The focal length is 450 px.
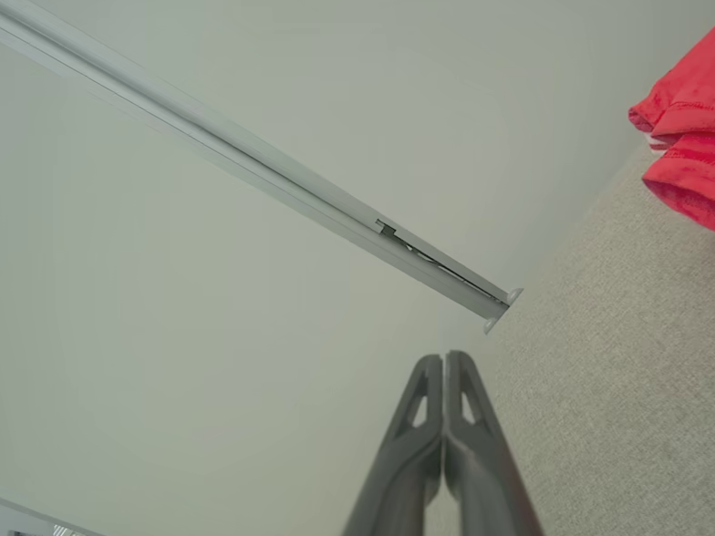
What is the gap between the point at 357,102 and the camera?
2.293 ft

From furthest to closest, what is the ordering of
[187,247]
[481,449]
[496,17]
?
[187,247]
[496,17]
[481,449]

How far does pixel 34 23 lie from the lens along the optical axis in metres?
0.73

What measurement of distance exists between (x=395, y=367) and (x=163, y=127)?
21.52 inches

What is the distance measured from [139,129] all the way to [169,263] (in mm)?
218

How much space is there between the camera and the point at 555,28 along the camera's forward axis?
2.029 feet

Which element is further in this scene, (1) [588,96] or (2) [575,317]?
(1) [588,96]

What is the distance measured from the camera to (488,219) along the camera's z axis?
28.73 inches

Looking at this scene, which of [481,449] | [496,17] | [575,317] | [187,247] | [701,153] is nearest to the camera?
[481,449]

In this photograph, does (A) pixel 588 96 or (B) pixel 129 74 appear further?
(B) pixel 129 74

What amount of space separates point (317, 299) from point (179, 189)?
280 millimetres

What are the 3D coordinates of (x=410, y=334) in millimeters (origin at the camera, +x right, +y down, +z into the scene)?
(95, 122, 831)

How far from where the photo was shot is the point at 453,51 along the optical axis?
0.65 m

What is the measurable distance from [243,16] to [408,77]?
0.23 meters

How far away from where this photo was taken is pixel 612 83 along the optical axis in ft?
2.06

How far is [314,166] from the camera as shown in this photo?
2.448ft

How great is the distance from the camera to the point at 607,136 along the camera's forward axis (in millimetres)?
653

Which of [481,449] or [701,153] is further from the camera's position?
[701,153]

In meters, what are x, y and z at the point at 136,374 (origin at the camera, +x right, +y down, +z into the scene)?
(-0.437, 0.213, 0.950)

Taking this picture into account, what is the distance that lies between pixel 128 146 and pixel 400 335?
20.97 inches

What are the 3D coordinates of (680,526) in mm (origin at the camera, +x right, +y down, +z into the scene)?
(131, 105, 153)

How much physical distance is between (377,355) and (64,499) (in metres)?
0.86

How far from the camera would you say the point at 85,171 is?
812 millimetres
